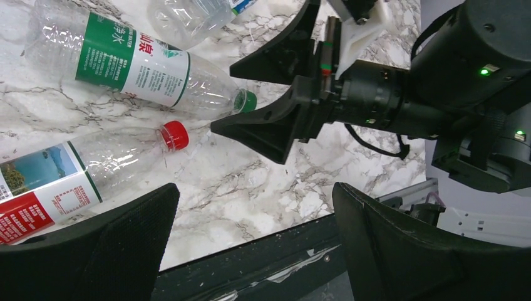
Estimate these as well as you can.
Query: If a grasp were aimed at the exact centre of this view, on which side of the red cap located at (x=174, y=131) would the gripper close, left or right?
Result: right
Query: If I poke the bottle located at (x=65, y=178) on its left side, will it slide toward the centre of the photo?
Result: yes
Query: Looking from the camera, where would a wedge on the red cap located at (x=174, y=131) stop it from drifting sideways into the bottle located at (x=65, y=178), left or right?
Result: left
